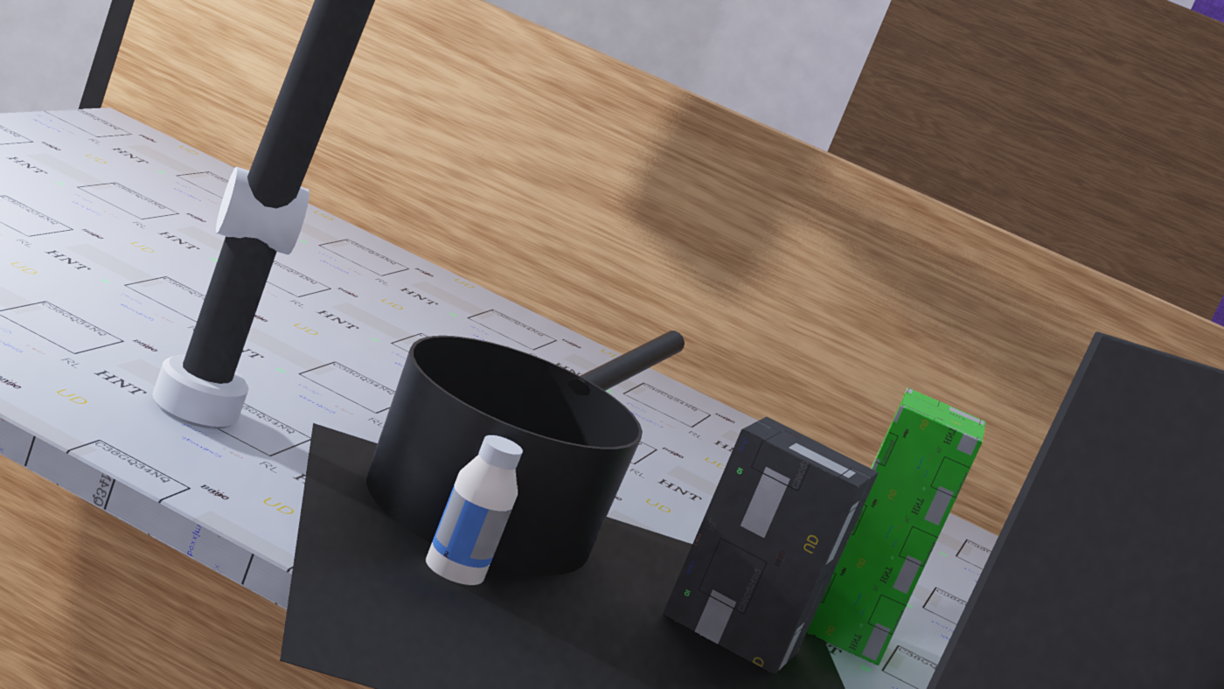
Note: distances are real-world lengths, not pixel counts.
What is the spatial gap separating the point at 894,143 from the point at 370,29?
5.349 ft

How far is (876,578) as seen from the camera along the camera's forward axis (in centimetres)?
159.9

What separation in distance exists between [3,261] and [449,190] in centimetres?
62.9

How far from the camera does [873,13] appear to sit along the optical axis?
4.762 meters

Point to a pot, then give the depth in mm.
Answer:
(545, 467), 1482 mm

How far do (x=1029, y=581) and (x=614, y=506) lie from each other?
556mm

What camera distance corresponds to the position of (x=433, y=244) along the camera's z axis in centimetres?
225.8

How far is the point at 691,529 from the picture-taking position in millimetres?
1753

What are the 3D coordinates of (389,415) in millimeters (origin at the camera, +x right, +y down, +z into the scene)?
(-178, 57, 1550)

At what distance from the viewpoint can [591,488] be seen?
1.514 meters

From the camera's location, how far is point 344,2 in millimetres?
1408

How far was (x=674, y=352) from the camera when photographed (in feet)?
5.832

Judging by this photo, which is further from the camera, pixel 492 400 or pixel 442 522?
pixel 492 400

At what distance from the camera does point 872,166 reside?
3.678 m

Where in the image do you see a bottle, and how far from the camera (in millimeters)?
(476, 513), 1438 millimeters

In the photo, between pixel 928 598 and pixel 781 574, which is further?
pixel 928 598

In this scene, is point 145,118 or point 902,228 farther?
point 145,118

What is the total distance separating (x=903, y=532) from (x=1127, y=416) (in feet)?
1.292

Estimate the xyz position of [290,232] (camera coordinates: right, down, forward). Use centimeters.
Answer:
(-25.1, -8.8, 151.3)
